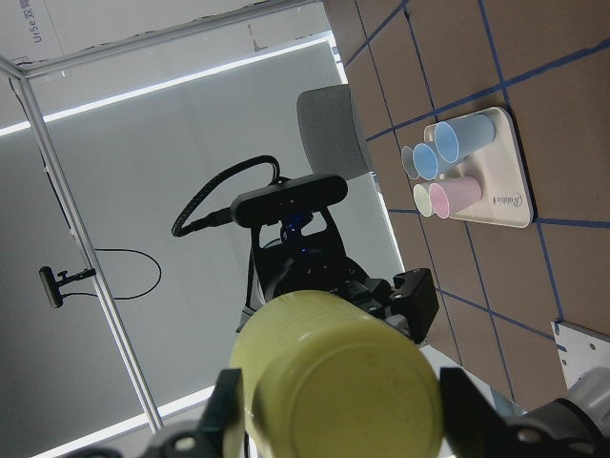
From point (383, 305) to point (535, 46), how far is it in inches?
22.60

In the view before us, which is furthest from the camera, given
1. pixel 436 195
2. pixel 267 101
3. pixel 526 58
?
pixel 267 101

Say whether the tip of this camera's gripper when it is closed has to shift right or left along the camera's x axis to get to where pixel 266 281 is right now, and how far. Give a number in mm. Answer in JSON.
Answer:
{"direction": "left", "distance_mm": 43}

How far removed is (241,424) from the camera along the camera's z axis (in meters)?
0.117

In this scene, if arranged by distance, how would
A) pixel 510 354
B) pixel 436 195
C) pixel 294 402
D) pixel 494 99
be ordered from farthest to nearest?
pixel 510 354, pixel 436 195, pixel 494 99, pixel 294 402

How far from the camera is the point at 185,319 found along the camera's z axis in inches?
93.50

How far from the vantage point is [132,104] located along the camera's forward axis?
2.200 meters

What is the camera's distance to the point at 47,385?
2329 millimetres

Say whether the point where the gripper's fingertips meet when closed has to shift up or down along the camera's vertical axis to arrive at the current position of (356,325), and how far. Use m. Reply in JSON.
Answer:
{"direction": "up", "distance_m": 0.028}

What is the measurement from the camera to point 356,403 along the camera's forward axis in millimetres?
132

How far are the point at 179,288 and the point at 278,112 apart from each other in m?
1.070

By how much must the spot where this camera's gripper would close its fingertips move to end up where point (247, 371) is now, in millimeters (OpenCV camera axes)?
(-33, -7, -3)

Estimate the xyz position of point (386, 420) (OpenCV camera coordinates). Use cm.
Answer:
(2.4, 5.7, 13.3)

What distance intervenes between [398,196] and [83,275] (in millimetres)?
945

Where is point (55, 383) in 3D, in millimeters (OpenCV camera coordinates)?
(-1327, 814, 2333)

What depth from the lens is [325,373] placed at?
0.427 feet

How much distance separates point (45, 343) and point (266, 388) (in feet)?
8.562

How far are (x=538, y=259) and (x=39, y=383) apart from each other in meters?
2.494

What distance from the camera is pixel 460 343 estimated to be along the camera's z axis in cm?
125.0

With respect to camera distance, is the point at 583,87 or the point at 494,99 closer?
the point at 583,87

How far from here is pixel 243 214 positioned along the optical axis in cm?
32.1

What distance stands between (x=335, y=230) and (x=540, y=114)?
516mm

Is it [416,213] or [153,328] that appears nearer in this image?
[416,213]

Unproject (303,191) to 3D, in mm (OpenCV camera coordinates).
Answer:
(-2, -28, 327)

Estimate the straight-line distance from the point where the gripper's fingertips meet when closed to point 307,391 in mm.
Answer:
35

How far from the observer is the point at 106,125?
7.195ft

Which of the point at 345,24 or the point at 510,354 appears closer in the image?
the point at 510,354
